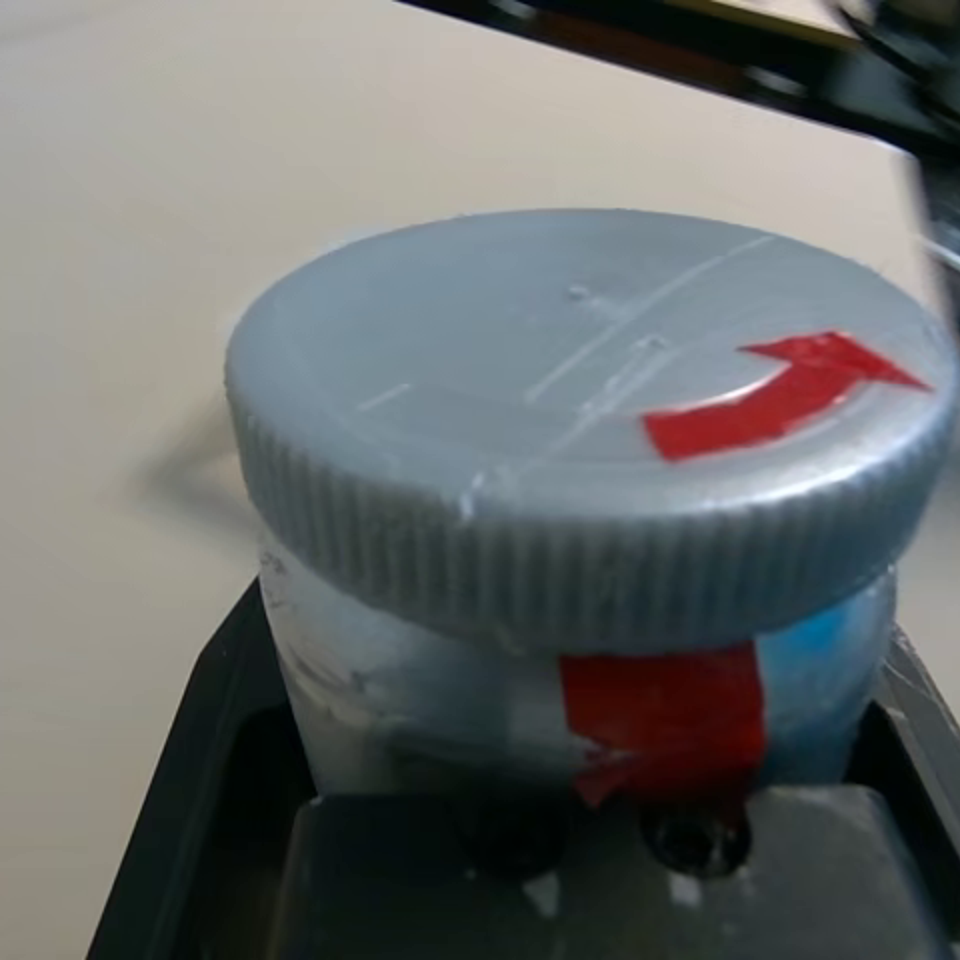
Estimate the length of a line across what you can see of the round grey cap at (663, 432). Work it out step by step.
Real size ≈ 5.5 cm
Endpoints: (237, 432), (949, 432)
Size in the image = 949 - 237 = 712 px
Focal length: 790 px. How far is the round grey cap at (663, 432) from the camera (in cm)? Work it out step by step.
Distance = focal length * real size / size in the image = 790 * 5.5 / 712 = 6.1 cm
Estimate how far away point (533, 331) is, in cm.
7.0
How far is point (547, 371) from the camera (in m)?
0.064
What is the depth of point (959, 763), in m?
0.071
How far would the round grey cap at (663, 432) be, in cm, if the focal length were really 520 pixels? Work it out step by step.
Distance = focal length * real size / size in the image = 520 * 5.5 / 712 = 4.0 cm
